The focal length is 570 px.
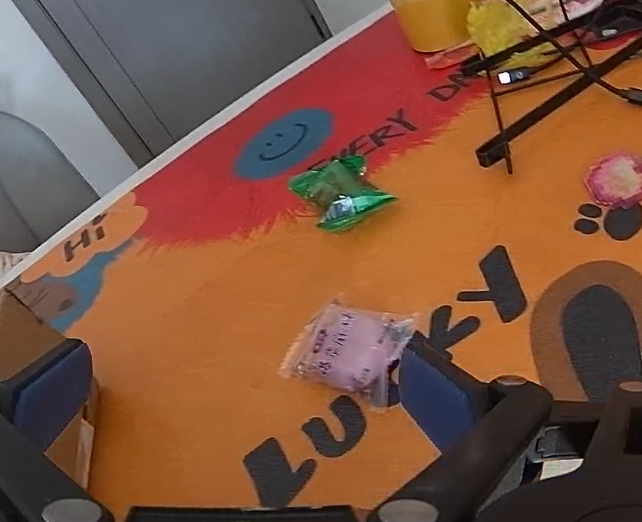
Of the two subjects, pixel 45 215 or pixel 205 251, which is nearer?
pixel 205 251

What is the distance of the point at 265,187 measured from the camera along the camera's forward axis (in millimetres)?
454

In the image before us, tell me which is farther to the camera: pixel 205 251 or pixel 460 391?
pixel 205 251

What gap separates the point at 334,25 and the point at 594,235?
188.4 cm

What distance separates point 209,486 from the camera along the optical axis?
0.28m

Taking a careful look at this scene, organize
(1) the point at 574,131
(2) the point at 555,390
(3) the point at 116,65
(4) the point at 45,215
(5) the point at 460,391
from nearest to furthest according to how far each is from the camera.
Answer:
1. (5) the point at 460,391
2. (2) the point at 555,390
3. (1) the point at 574,131
4. (4) the point at 45,215
5. (3) the point at 116,65

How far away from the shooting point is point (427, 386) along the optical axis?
116 mm

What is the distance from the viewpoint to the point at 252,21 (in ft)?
6.34

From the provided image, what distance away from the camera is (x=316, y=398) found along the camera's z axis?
0.30 m

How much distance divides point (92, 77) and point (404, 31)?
1.61 m

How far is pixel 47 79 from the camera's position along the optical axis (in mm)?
1722

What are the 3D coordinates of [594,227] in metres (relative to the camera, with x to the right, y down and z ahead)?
(0.149, -0.015, 0.286)

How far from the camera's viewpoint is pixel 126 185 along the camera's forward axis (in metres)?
0.58

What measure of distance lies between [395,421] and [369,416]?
0.047 feet

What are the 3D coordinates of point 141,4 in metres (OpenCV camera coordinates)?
(-0.595, -0.867, 1.738)

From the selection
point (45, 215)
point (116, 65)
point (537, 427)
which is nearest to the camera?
point (537, 427)

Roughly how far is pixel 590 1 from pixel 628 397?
435 mm

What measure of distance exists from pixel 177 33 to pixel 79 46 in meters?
0.35

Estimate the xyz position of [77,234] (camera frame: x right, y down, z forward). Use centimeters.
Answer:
(-25.2, -2.5, 55.7)

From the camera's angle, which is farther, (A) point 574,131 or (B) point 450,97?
(B) point 450,97

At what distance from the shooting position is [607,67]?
34.7 centimetres

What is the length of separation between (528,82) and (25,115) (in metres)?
1.83

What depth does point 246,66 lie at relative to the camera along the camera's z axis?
6.594ft
